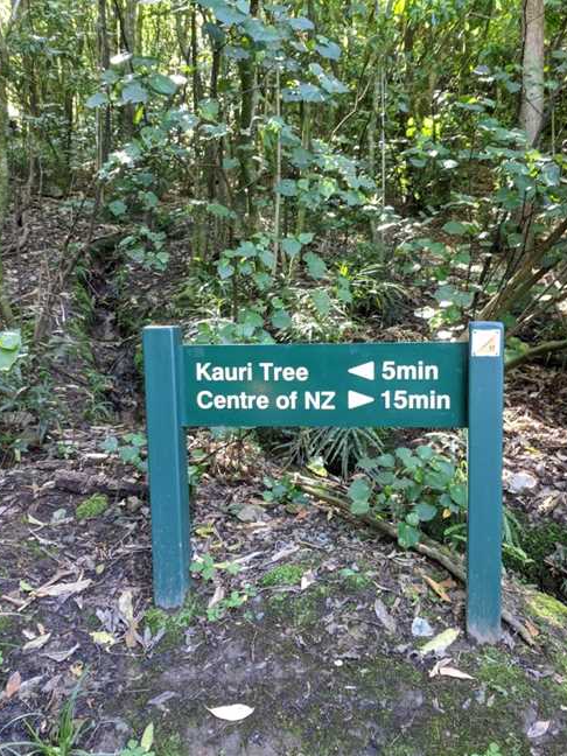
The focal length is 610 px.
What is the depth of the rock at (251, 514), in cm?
282.8
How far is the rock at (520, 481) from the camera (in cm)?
371.1
